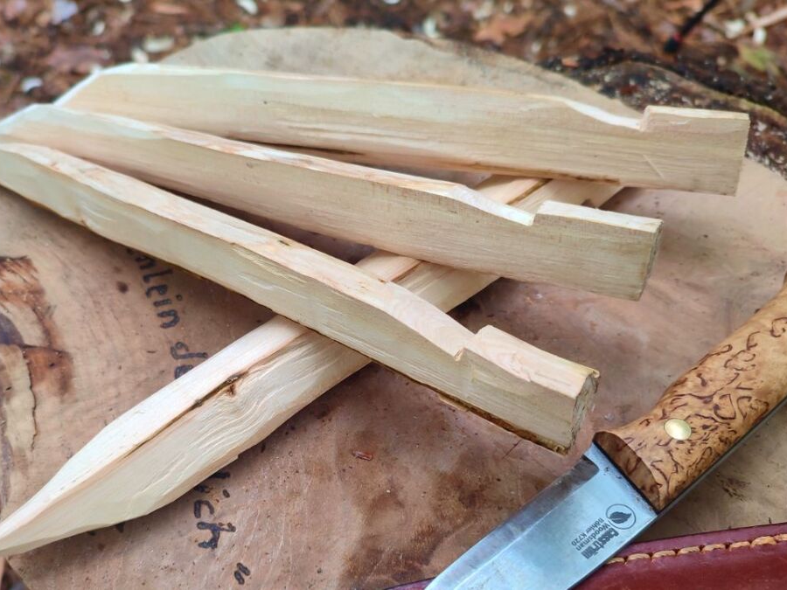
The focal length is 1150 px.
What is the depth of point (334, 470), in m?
0.40
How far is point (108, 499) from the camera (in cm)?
37.5
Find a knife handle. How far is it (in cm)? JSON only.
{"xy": [741, 380], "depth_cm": 38.1}
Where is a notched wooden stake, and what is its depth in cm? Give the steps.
Location: (430, 121)
Edge pixels: (73, 90), (740, 158)
Size in pixels = √((740 − 73)² + (158 − 90)²) = 670 px
Actual size ≈ 25.9 cm
Distance from the camera = focal length × actual size ÷ size in pixels = 1150 × 25.9 ÷ 670 = 44.5 cm
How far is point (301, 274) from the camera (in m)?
0.40
